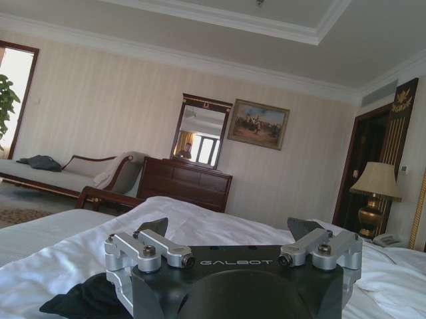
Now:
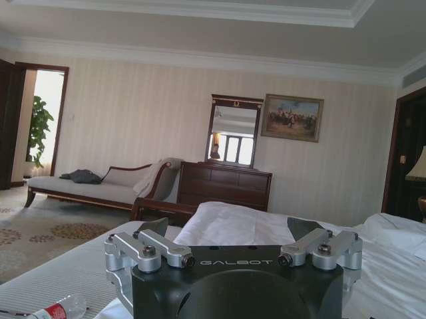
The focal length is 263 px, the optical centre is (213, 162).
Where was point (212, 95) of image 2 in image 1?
[183, 94]
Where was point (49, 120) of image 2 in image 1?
[15, 102]
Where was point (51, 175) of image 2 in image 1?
[9, 158]
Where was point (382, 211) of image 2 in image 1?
[333, 220]
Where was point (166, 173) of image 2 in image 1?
[128, 166]
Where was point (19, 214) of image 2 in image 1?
out of view
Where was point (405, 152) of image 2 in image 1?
[357, 167]
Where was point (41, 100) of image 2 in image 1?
[8, 80]
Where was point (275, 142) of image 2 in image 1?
[240, 146]
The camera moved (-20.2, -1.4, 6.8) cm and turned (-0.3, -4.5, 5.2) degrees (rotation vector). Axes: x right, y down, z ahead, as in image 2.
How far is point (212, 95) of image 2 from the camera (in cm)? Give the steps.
Same point in image 1: (183, 94)
Lens distortion: small
Without the rotation = (183, 94) rotated by (0.3, 4.5, -5.2) degrees = (198, 95)
Shift in x = 198 - 212 = -14 px
Pixels from centre = 198 - 213 = -15 px
Depth = (focal length * move right - pixels from centre * move ahead) / shift = (263 * (-20.2) - (-15) * 6.8) / (-14) = (-5312.6 - (-102)) / (-14) = -5210.6 / (-14) = 372.2 cm
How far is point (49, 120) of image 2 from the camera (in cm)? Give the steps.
Same point in image 1: (15, 102)
Lens distortion: small
Without the rotation = (15, 102) rotated by (0.3, 4.5, -5.2) degrees = (41, 120)
Shift in x = 41 - 49 = -8 px, too small to triangulate
Estimated depth ~ 433.4 cm
